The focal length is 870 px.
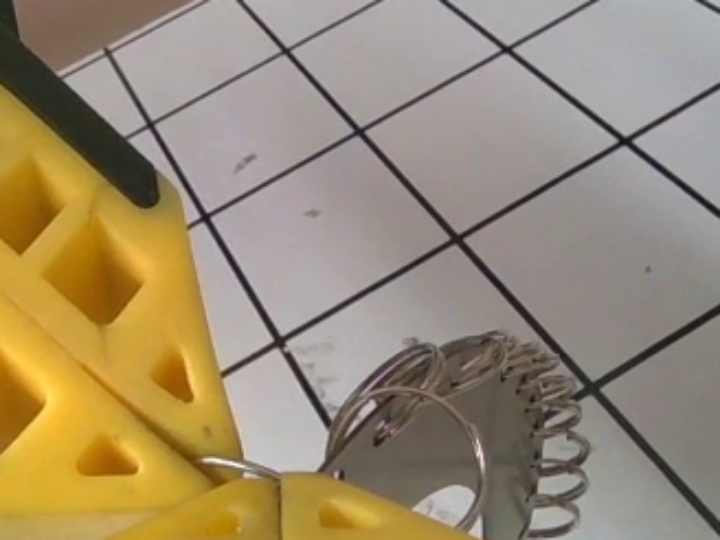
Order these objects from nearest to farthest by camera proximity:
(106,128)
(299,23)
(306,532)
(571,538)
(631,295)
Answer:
(306,532)
(106,128)
(571,538)
(631,295)
(299,23)

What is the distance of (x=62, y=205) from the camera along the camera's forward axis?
0.336 ft

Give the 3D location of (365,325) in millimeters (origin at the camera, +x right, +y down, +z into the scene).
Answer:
(2, 26, 414)

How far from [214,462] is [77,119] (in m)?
0.045

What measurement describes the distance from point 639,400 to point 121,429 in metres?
0.306

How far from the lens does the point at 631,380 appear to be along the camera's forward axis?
37.2 centimetres

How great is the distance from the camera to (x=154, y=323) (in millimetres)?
100

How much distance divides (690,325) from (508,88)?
174 millimetres

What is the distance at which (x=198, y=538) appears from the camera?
7.7cm

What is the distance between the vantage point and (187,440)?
0.097 meters

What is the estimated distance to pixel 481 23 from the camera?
0.530 metres

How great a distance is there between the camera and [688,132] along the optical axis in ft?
1.457

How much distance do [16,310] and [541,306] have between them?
1.085ft

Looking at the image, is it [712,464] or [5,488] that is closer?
[5,488]

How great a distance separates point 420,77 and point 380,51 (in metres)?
0.039

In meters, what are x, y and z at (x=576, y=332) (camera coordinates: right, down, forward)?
(0.092, 0.026, 0.390)

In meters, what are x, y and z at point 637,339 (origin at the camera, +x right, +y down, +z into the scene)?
(0.115, 0.028, 0.382)

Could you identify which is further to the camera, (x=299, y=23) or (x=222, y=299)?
(x=299, y=23)

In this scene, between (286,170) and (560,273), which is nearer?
(560,273)

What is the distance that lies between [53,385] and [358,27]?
0.493 metres

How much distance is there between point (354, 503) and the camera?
8.4 centimetres

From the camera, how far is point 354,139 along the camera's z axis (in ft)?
1.615

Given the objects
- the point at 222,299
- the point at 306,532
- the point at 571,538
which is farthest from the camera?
the point at 222,299
